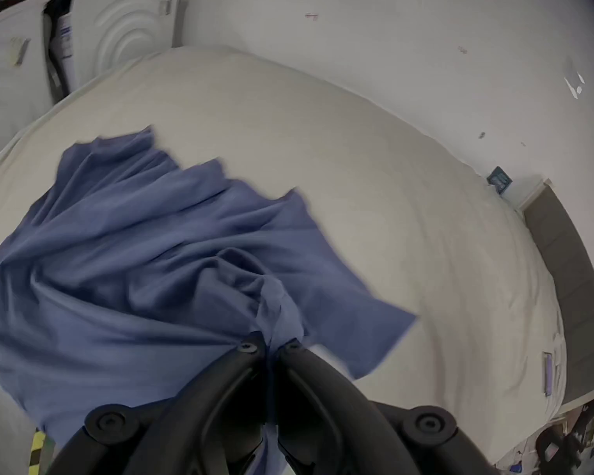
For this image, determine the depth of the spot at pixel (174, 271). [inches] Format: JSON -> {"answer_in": 6.5}
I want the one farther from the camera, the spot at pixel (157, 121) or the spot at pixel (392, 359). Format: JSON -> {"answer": "spot at pixel (157, 121)"}
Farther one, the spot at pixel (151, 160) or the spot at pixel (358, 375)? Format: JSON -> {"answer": "spot at pixel (151, 160)"}
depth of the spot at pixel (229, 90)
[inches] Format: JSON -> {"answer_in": 16.5}
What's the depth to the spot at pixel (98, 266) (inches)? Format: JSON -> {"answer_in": 5.4}
